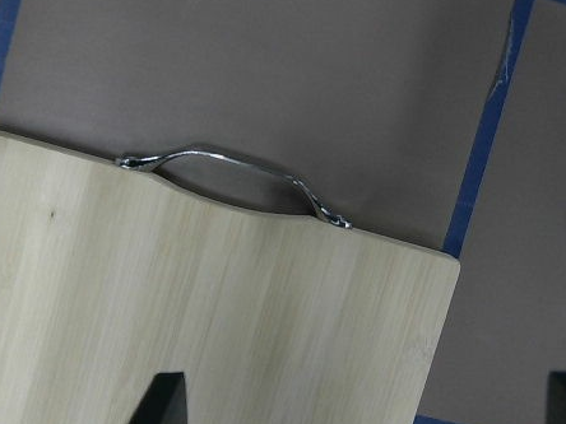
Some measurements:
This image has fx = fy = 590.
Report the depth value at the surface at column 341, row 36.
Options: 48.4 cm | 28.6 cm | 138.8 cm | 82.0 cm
28.6 cm
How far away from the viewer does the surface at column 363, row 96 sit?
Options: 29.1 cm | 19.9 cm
29.1 cm
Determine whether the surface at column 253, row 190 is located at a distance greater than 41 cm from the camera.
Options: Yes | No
No
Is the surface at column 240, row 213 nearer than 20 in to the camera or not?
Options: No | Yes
Yes
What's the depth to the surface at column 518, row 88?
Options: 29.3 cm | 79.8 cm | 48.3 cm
29.3 cm
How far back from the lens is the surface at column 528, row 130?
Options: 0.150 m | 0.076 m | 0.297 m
0.297 m
